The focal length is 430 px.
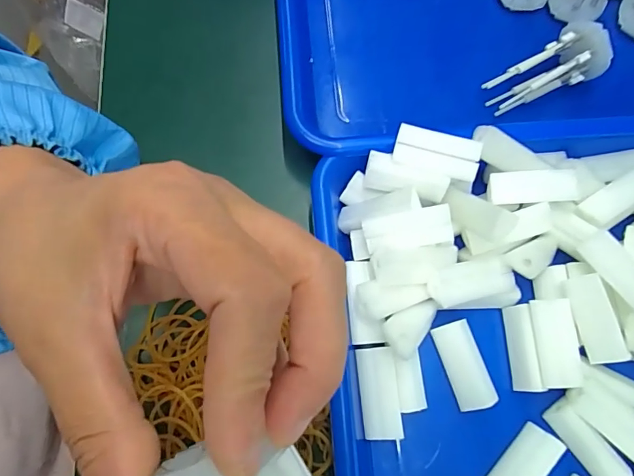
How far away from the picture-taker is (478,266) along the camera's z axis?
0.759ft

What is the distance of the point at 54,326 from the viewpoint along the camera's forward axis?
0.377 feet

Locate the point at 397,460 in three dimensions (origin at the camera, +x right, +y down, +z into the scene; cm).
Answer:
(4.2, 11.7, 22.9)

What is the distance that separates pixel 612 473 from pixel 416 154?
18.9 cm

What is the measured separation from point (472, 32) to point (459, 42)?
12 millimetres

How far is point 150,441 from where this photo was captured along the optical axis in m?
0.112

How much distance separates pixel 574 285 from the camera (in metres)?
0.232

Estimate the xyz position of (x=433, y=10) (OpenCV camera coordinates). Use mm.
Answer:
(87, -171, 326)

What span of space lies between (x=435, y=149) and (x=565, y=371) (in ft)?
0.439

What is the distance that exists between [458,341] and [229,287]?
0.584 feet

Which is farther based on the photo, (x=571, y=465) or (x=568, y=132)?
(x=568, y=132)

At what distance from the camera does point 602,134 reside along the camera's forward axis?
259mm

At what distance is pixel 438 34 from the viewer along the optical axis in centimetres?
32.2

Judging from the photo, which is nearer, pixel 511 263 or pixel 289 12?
pixel 511 263

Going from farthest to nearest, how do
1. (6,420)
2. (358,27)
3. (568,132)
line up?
(358,27)
(568,132)
(6,420)

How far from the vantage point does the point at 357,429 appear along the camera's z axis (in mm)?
229

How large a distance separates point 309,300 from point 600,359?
0.191m

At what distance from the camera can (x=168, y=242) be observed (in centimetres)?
10.5

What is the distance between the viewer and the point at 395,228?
228 millimetres

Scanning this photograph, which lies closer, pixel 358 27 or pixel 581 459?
pixel 581 459

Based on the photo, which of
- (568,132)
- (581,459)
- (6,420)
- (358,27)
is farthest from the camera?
(358,27)

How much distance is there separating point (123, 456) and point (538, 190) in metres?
0.230

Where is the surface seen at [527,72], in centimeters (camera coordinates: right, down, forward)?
(13.7, -10.8, 28.3)
